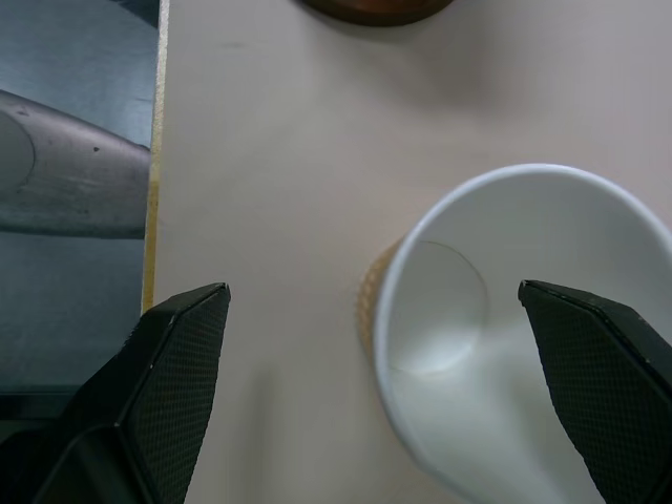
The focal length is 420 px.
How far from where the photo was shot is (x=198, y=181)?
0.523 ft

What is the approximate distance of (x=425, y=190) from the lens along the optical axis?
0.565 ft

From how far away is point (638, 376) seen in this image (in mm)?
63

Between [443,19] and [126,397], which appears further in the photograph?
[443,19]

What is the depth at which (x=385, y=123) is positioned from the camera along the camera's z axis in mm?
172

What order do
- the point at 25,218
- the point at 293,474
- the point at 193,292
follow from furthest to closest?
the point at 25,218
the point at 293,474
the point at 193,292

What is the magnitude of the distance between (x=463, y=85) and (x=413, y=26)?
3.3 cm

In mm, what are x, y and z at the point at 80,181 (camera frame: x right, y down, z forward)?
(-171, -49, 282)

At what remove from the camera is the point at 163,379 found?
2.57 inches

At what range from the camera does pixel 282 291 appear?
0.531 feet

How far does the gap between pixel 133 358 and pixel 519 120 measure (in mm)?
179

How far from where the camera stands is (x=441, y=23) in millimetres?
177

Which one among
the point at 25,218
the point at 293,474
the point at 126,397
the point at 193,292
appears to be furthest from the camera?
the point at 25,218

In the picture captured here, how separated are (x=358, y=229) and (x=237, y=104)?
0.227ft

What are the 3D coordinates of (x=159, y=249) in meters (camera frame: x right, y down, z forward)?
(-0.064, -0.001, 0.156)

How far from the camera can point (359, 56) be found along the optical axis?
0.171 m

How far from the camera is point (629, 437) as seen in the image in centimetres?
6.5

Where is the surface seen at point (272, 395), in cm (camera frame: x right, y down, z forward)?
(-2.2, 5.5, 15.8)

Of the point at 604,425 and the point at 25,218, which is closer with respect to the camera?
the point at 604,425

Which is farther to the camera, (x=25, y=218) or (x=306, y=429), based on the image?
(x=25, y=218)

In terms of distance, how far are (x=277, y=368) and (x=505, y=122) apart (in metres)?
0.142

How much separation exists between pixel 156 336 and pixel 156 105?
0.122 m

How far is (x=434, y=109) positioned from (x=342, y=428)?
0.136 meters
